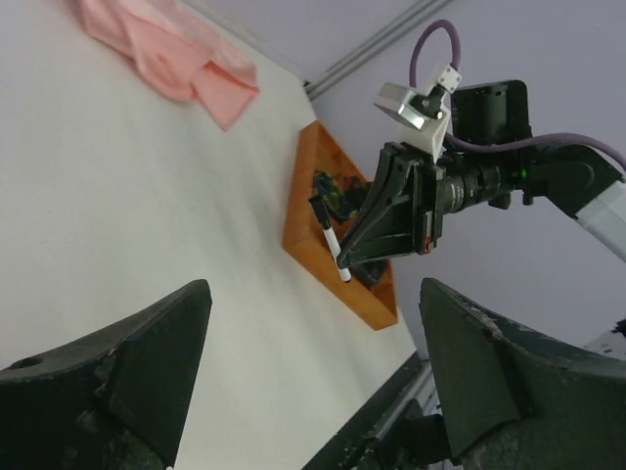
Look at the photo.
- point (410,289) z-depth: 89.3 centimetres
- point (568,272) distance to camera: 74.7 centimetres
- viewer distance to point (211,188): 47.7 centimetres
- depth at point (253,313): 44.3 centimetres
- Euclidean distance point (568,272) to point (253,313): 64.6 centimetres
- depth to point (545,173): 36.1 centimetres
